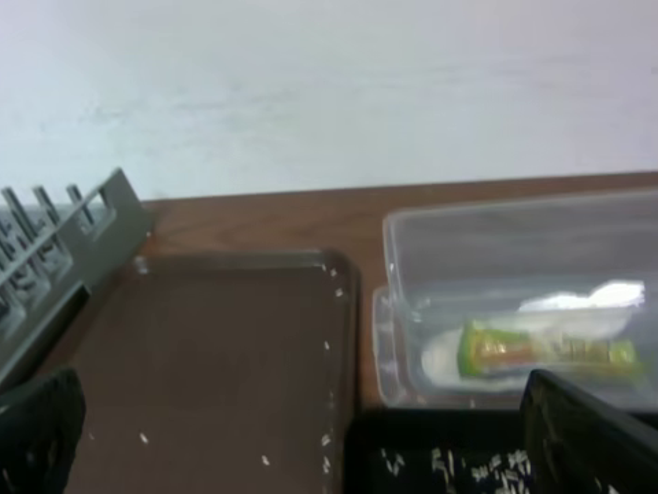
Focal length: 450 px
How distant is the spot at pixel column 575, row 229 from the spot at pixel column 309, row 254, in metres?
Roughly 0.265 metres in a straight line.
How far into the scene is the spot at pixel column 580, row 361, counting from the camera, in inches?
The spot at pixel column 580, row 361 sits about 13.7 inches away.
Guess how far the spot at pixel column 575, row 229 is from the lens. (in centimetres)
I'd say 40.5 centimetres.
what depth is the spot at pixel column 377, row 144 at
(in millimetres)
Depth: 605 millimetres.
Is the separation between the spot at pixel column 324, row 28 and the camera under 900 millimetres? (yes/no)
Yes.
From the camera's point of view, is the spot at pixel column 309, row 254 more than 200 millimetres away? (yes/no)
Yes.
